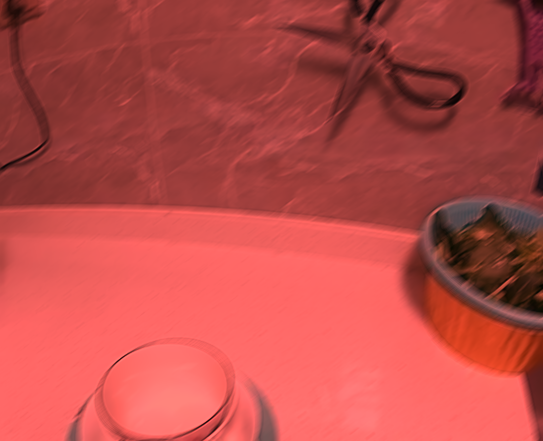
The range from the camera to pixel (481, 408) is 45.3 cm.
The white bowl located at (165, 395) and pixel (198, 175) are 44.0 cm apart.
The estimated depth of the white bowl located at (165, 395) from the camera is 37.5 cm.
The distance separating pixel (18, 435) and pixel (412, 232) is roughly 66.0 cm.
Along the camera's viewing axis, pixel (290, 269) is 71.1 cm out.
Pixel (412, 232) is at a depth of 71.1 cm.
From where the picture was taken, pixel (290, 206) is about 73.8 cm away.
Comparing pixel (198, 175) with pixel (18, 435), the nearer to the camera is pixel (18, 435).
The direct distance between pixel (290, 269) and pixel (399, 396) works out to 29.5 cm.
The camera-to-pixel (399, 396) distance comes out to 47.5 cm.
